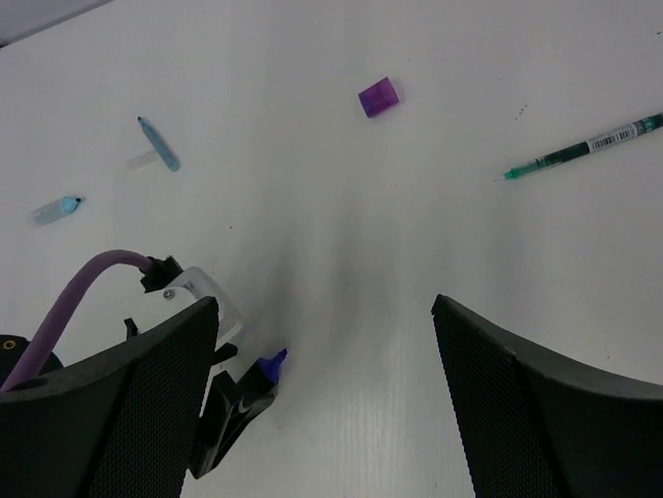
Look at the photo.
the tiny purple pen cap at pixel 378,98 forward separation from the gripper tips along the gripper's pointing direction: 0.25 meters.
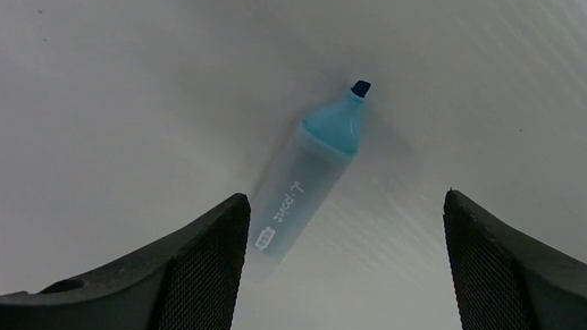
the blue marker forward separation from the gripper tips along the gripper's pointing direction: 0.02 meters.
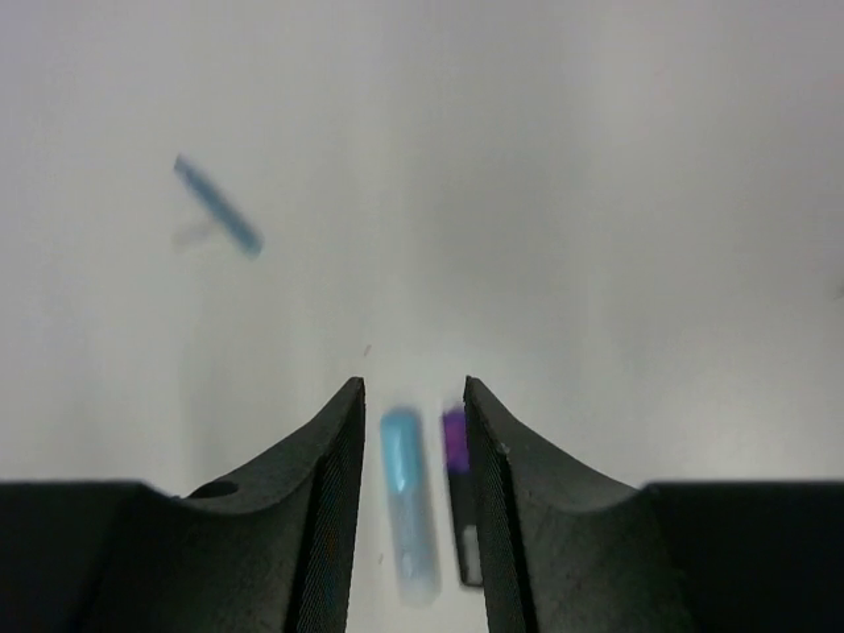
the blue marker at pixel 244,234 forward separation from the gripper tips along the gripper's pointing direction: 0.21 meters.
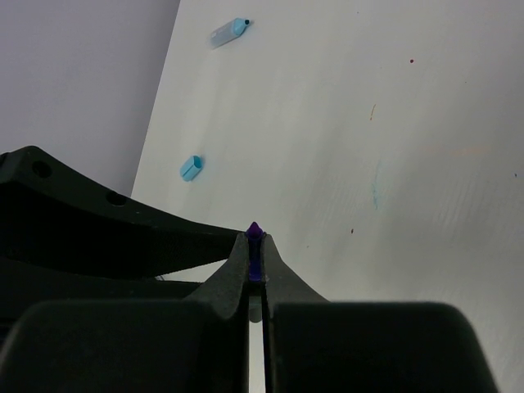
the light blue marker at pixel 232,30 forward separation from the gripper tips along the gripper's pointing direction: 0.37 meters.
